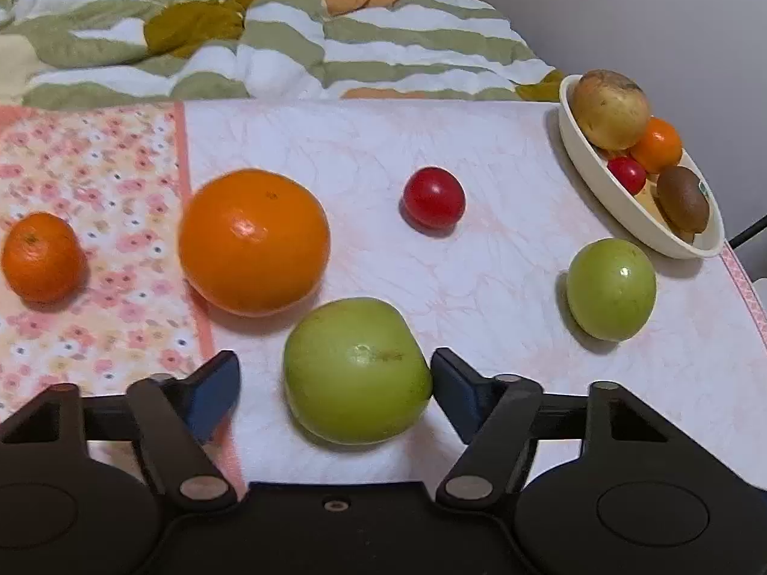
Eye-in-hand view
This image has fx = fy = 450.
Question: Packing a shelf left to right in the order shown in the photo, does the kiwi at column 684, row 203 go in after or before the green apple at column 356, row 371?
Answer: After

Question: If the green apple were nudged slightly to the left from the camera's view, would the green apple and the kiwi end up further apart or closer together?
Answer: Further apart

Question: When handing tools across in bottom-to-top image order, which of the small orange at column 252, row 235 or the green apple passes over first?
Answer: The green apple

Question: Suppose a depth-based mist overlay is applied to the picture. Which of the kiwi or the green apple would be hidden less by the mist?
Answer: The green apple

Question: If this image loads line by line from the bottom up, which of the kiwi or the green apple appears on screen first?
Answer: The green apple

